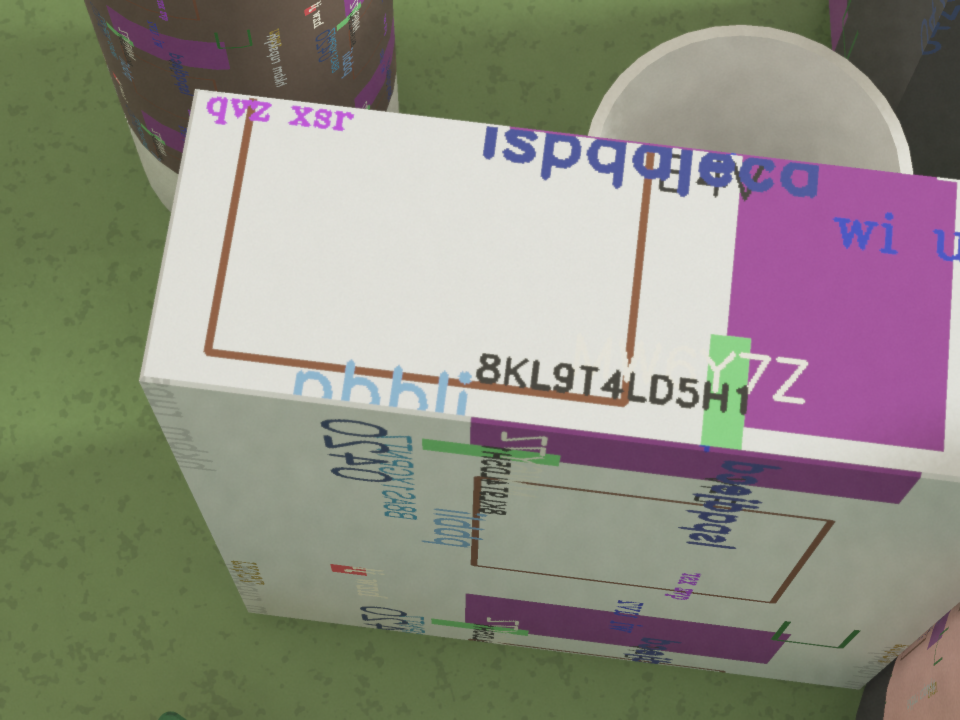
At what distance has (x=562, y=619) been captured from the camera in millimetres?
486

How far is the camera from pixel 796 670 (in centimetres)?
51.0

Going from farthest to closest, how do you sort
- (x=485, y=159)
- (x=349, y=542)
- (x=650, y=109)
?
(x=650, y=109) > (x=349, y=542) > (x=485, y=159)

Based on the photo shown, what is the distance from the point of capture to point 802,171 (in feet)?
1.17

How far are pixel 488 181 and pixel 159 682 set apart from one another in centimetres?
22.1

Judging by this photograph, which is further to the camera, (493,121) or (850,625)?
(493,121)

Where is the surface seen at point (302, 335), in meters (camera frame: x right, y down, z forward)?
(-0.031, -0.004, 0.346)

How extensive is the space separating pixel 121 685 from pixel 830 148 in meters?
0.23

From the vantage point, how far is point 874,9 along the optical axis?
0.53m

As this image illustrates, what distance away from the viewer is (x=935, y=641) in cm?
43.9

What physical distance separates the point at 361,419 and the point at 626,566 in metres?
0.10

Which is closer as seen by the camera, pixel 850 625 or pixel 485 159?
pixel 485 159

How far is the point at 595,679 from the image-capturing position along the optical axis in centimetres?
52.4

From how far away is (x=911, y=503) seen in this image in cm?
35.5

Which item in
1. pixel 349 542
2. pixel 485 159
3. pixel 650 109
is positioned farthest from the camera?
pixel 650 109

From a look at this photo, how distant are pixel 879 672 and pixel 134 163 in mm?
253

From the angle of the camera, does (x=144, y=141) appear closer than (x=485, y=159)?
No

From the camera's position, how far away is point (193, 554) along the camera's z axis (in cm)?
53.4

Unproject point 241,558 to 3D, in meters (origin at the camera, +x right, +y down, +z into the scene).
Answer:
(-0.056, 0.047, 0.467)

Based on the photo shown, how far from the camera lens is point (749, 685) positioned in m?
0.52

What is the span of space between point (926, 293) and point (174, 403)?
0.14 meters

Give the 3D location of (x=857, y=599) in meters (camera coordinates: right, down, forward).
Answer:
(0.082, 0.052, 0.429)

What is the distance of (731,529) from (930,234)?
0.237 feet
